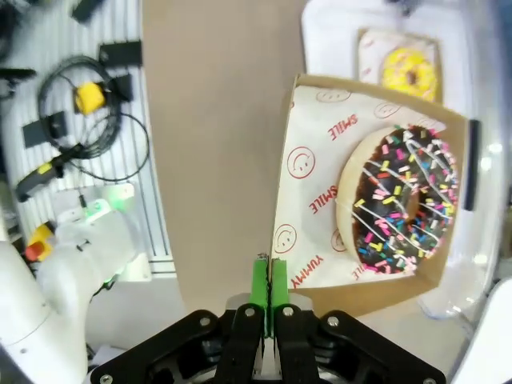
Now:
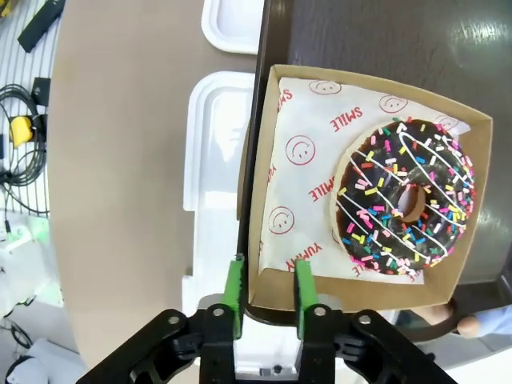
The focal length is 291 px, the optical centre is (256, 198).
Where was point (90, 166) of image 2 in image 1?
[201, 95]
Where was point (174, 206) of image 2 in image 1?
hidden
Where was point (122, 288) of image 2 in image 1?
[243, 220]
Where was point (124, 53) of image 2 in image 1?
out of view
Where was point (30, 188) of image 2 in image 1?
[104, 157]
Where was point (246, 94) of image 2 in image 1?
[345, 14]
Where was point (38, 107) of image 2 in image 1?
[108, 72]
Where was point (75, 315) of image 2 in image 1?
[184, 270]
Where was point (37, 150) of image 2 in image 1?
[112, 114]
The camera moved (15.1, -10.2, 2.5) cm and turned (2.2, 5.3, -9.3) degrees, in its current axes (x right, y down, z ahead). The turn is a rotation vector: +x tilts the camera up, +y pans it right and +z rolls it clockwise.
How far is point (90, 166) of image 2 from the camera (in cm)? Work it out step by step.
Match in image 1: (201, 95)
Lens distortion: too large to triangulate
Estimated depth ≈ 37.7 cm
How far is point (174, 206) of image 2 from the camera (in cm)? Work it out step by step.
Match in image 1: hidden, so can't triangulate
Estimated depth ≈ 39.6 cm
